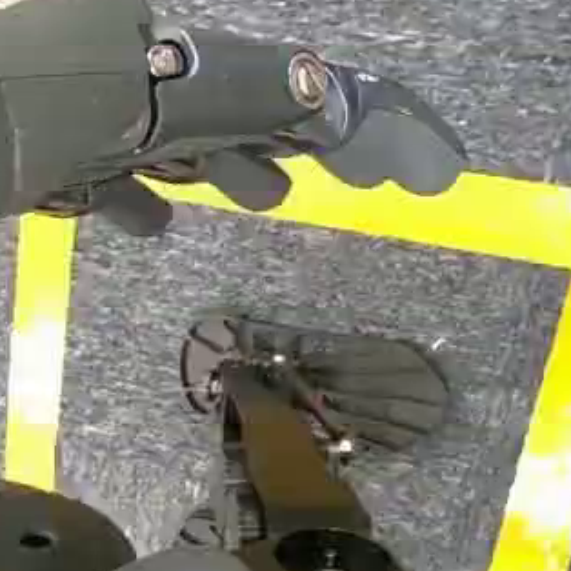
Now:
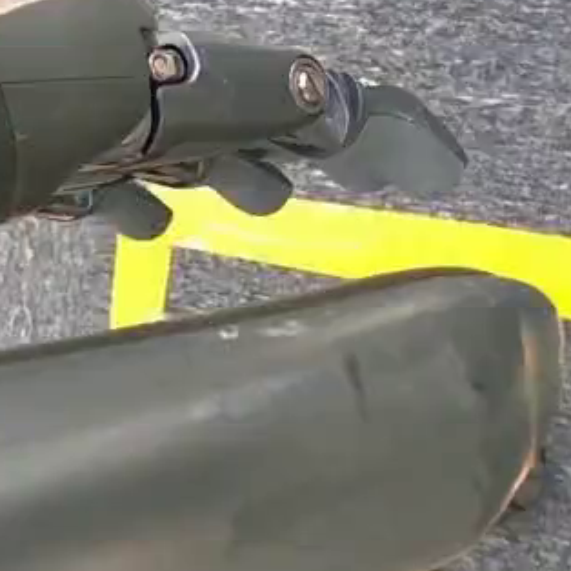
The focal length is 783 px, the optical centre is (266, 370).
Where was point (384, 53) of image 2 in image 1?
out of view
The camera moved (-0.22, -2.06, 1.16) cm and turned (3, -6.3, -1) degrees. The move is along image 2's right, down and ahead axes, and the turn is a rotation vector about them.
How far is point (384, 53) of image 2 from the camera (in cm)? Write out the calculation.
Same point in image 1: out of view, so can't triangulate
Estimated depth: about 63.6 cm
